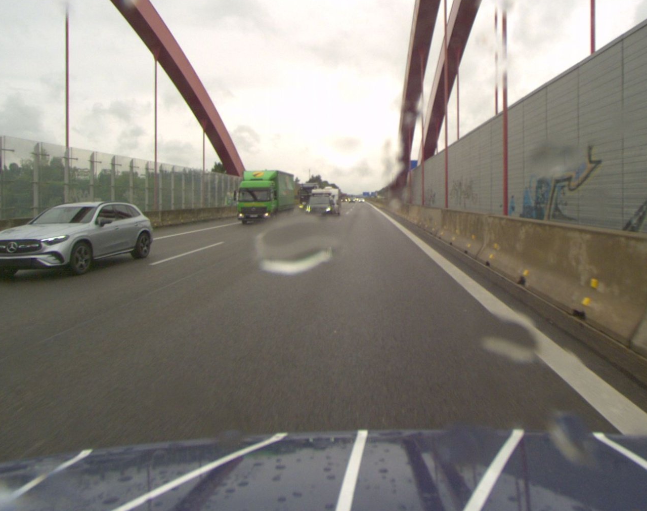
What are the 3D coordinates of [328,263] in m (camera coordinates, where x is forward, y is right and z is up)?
(11.65, 0.19, -0.17)

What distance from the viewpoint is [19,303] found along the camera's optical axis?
28.8 feet

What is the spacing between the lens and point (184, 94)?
3933cm

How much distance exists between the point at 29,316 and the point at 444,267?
7.65 meters

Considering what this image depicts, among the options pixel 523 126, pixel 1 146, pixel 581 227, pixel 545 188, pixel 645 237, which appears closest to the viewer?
pixel 645 237

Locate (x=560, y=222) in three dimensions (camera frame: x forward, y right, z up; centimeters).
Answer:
(1172, 634, 86)

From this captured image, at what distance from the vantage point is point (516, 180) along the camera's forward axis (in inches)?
597

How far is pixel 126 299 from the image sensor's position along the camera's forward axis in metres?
8.52

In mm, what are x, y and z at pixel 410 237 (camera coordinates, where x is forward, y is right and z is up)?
(17657, 3461, 725)

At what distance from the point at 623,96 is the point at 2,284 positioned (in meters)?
13.5

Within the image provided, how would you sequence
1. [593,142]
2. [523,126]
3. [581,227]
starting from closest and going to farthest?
[593,142] → [581,227] → [523,126]

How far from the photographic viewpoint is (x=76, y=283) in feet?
34.8

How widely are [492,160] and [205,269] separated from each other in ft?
41.0

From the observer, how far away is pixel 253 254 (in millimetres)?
14172

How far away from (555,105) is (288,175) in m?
26.2

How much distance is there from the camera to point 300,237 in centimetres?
1968

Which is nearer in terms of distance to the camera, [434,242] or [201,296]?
[201,296]

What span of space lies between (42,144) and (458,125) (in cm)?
2460

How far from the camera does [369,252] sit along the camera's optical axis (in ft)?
44.9

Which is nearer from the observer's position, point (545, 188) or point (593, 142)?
point (593, 142)

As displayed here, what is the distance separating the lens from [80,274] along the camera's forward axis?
35.6 feet

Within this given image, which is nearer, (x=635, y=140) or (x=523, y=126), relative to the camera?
(x=635, y=140)

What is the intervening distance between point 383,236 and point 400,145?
30461 millimetres
